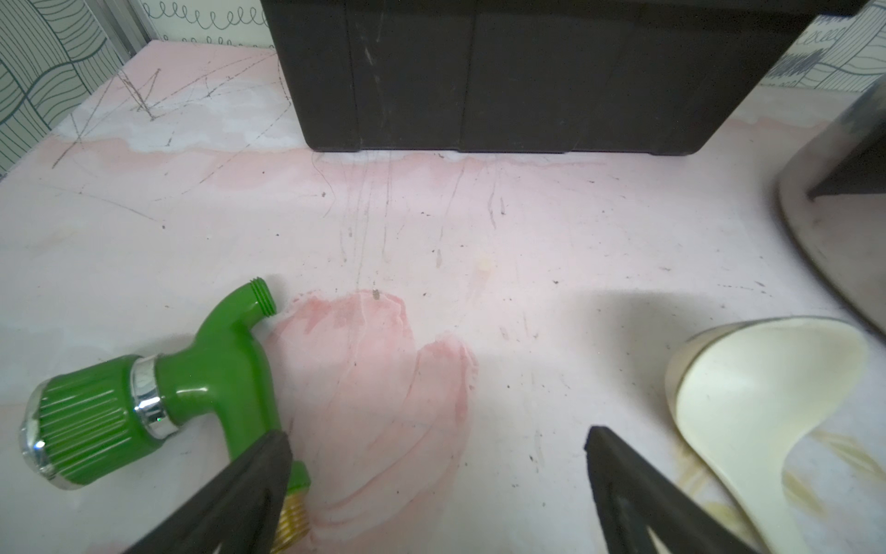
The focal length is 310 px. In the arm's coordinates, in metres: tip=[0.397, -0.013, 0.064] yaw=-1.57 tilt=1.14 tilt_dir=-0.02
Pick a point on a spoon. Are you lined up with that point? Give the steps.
Spoon: pixel (758, 379)
Where the gripper would land if lowered vertically: (431, 469)
Gap right in the picture ≈ 0.152 m
Gap up in the picture ≈ 0.033 m
Picture right, in the arm's axes = (cos(yaw), sin(yaw)) = (cos(-1.57), sin(-1.57)) = (0.001, -1.000)
Picture up, in the arm's axes = (-sin(yaw), cos(yaw)) = (1.000, 0.001)
Move = gap right · picture right + gap up · picture up = 0.152 · (0.001, -1.000) + 0.033 · (1.000, 0.001) = (0.033, -0.152) m
Target = tip + move = (0.397, -0.013) + (0.033, -0.152) = (0.430, -0.165) m
Length of the move = √(0.033² + (-0.152)²) = 0.156 m
Lined up (within 0.02 m)? 0.156 ≥ 0.02, so no
